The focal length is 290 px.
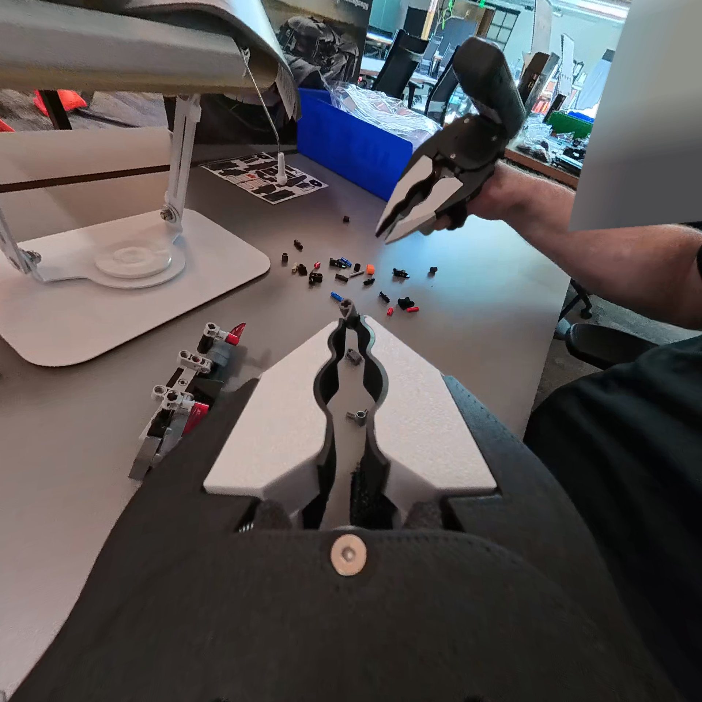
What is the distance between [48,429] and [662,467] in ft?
1.23

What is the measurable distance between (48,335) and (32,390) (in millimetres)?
47

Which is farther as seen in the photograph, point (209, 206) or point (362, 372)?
point (209, 206)

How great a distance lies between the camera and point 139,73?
0.593 feet

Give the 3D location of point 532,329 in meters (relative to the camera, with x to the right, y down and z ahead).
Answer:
(0.232, -0.027, 0.376)

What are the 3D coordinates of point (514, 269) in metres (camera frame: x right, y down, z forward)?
(0.266, -0.132, 0.479)

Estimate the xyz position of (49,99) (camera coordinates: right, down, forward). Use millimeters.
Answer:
(-1368, -1143, 1337)

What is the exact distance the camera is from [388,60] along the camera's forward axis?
1.85 meters

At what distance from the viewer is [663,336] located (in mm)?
1975

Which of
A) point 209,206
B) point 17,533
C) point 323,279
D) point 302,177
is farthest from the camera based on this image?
point 302,177

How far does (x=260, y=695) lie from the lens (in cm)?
3.6

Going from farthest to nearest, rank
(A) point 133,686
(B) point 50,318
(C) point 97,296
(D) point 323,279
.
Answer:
(D) point 323,279, (C) point 97,296, (B) point 50,318, (A) point 133,686

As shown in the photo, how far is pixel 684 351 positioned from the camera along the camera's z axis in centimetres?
22.7

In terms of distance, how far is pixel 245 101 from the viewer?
536 mm

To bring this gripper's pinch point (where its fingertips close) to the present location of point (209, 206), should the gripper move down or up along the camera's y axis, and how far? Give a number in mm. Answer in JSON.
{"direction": "up", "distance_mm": 182}

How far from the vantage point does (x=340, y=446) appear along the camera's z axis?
21.8 centimetres

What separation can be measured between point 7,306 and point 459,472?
339 mm

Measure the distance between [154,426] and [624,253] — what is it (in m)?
0.49

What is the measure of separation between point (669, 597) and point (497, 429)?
18.4cm

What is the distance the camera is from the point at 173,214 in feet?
1.06

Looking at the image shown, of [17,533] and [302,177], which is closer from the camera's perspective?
[17,533]

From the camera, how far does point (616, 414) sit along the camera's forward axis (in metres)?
0.21

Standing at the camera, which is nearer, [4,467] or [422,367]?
[422,367]

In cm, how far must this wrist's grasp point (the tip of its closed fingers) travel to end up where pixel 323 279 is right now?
21.1

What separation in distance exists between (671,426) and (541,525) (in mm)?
209

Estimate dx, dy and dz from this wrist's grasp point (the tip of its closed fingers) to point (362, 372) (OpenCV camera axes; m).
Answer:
(0.010, 0.035, 0.117)

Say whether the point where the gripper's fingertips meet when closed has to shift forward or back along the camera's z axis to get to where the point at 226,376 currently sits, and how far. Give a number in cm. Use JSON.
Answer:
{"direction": "forward", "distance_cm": 8.5}
